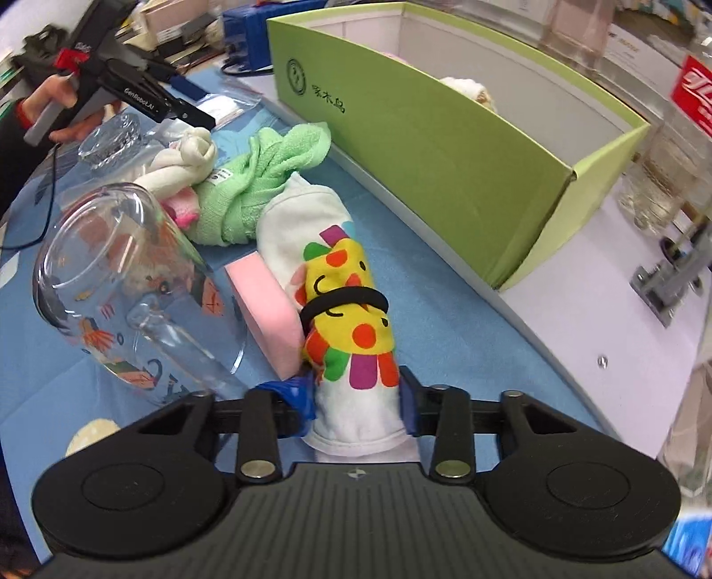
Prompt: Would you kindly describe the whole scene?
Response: A black gripper reaches over a blue work surface towards a rolled white cloth with a colourful yellow patterned section and a black band around it. Nearby are a clear glass with printed designs, a pink block, other rolled cloths and an open green box. At the upper left, a person's hand is near another black gripper-like device.

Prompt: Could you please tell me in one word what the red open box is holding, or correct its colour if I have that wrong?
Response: Green

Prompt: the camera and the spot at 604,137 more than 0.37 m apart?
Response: no

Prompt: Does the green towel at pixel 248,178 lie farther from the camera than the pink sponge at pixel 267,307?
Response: yes

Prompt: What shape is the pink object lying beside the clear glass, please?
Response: It is a rectangular block with flat sides.

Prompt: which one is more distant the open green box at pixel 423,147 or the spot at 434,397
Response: The open green box at pixel 423,147 sits farther back.

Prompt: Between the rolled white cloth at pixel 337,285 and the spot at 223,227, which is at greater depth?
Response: The more distant is the spot at 223,227.

